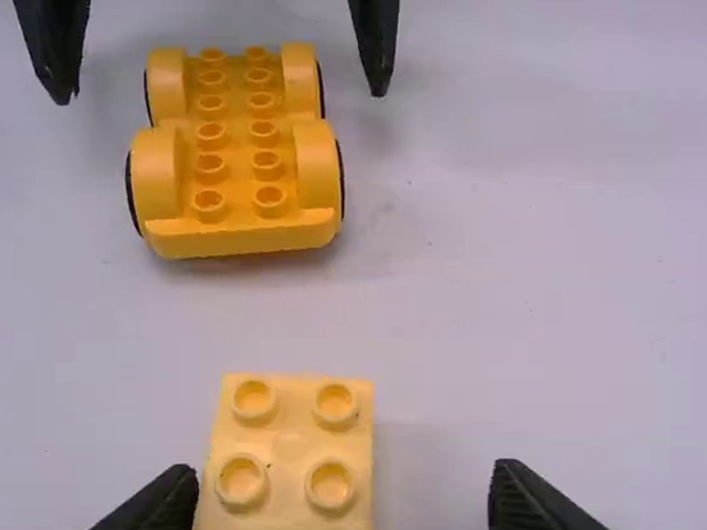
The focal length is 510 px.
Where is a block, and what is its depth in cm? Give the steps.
Position in the image: (290, 442)
Edges: (200, 490), (372, 490)
Apparent size = 372 - 200 = 172 px
True size ≈ 3.0 cm
Distance = focal length × true size / apparent size = 510 × 3.0 / 172 = 8.9 cm
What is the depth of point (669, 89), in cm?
23.0
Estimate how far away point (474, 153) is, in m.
0.193
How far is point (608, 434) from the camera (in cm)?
12.4
